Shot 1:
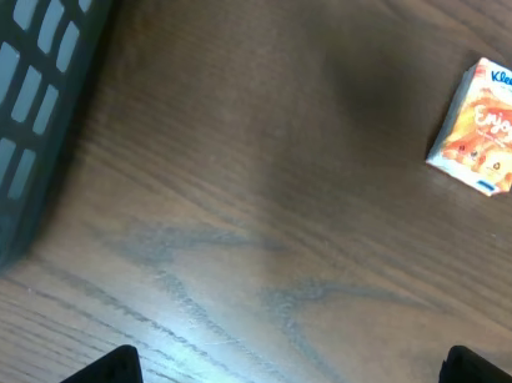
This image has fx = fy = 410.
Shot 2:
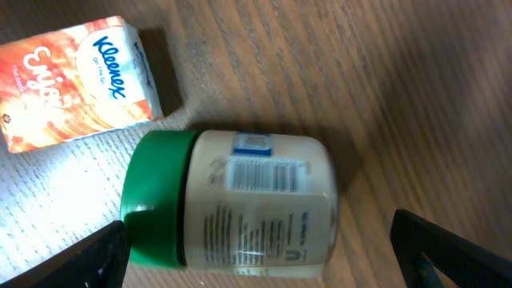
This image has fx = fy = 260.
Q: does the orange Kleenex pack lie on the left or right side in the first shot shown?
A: right
